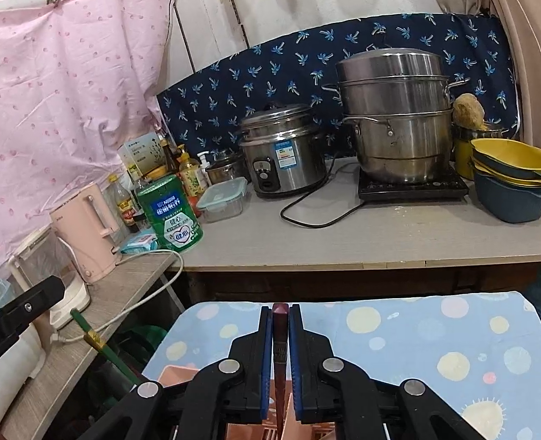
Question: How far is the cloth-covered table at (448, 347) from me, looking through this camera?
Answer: 266 mm

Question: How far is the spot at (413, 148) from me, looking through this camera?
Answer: 508 mm

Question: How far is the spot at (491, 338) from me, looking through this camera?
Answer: 243 mm

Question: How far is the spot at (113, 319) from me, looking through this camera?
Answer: 430 mm

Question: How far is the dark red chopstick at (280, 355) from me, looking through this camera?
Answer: 111 mm

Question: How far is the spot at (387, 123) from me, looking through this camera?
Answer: 500 mm

